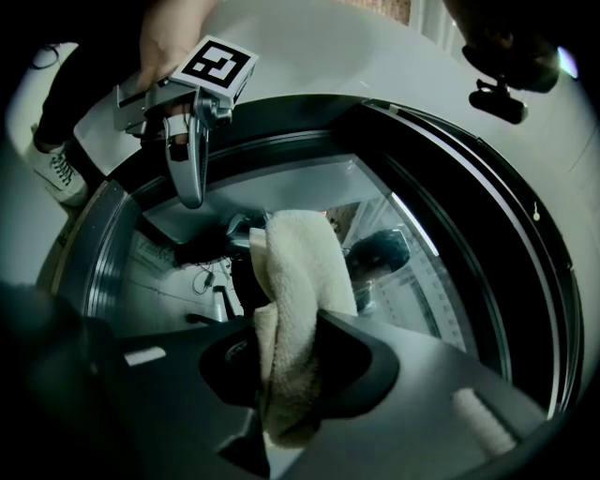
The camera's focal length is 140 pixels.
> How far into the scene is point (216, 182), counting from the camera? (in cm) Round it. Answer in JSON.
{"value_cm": 37}
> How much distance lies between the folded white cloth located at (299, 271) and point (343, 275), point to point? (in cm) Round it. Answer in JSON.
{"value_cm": 3}
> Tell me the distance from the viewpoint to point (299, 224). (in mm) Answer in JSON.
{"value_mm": 108}
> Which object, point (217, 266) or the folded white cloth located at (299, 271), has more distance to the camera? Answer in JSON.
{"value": "point (217, 266)"}
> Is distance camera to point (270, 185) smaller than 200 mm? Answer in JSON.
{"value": false}
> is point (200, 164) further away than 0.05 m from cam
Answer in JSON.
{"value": true}
